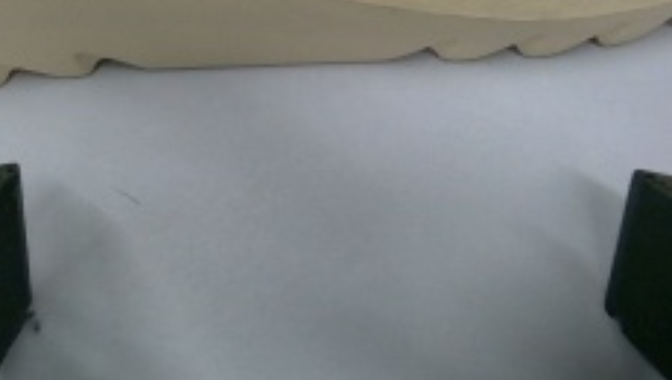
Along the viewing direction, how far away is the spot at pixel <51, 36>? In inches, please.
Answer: 3.8 inches.
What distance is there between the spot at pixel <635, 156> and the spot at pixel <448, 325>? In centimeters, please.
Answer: 4.7 centimeters.
